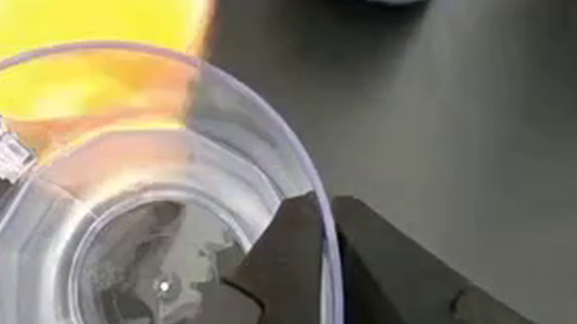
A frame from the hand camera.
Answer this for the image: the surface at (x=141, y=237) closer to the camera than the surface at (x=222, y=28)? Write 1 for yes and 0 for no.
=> 1
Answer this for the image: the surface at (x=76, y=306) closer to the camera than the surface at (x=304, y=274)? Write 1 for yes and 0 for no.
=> 0
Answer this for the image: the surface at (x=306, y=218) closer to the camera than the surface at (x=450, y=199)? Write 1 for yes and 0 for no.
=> 1
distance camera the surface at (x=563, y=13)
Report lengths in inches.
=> 13 inches
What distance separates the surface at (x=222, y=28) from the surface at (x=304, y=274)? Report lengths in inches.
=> 10 inches
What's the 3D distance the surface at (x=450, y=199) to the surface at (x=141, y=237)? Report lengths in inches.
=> 7 inches
